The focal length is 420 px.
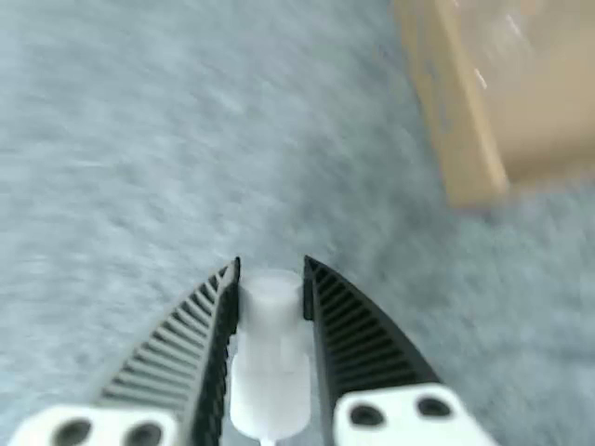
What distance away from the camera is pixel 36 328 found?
8.27 inches

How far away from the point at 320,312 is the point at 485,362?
0.423ft

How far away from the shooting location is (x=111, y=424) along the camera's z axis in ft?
0.234

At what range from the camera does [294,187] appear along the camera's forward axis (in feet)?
0.709

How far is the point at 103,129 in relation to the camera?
0.731 feet

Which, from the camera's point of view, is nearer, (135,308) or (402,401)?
(402,401)

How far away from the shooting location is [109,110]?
0.736 ft

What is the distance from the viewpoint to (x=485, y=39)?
21.9 centimetres

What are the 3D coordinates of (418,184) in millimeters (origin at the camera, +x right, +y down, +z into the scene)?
(62, -21, 214)

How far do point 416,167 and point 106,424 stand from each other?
183mm

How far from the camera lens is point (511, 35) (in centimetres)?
21.9

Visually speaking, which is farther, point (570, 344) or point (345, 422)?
point (570, 344)

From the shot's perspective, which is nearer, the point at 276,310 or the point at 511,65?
the point at 276,310

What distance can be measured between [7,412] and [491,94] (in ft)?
0.958

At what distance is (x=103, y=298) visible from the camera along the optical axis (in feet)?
0.690

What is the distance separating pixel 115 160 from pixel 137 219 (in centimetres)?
3.4

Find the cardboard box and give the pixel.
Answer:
[483,103]

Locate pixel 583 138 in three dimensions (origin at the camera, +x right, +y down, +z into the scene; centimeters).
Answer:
(14.5, -4.4, 21.2)
